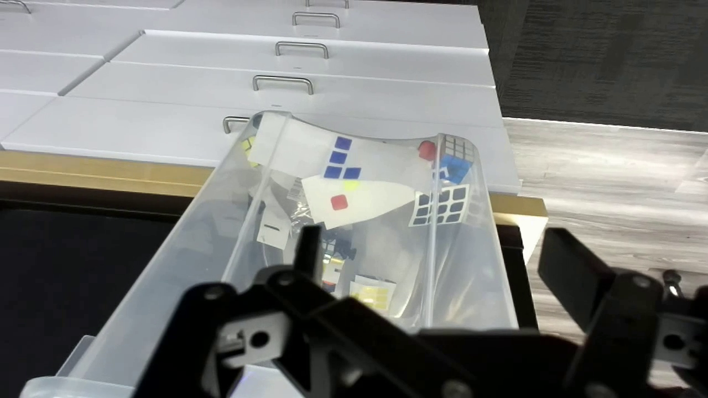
- Point [2, 381] — depth in centimetres? Roughly is fine.
- ~41 centimeters
- How far does point [231, 249] sit from point [316, 286] in centimetres? Roughly is fine.
- ~22 centimeters
- Which is the more distant of point [58, 336] and point [231, 249]?
- point [58, 336]
- In terms of depth, which comes first from the camera: point [332, 375] or point [672, 188]?
- point [332, 375]
- distance camera point [316, 286]
(Unit: centimetres) Roughly is fine.
- ~11 centimeters
- What depth does the camera see point [99, 249] at in centimetres? Roughly is fine.
- ~53 centimeters
- How far off is point [332, 375] from point [58, 336] in centimetres? Roughly is fine.
- ~48 centimeters
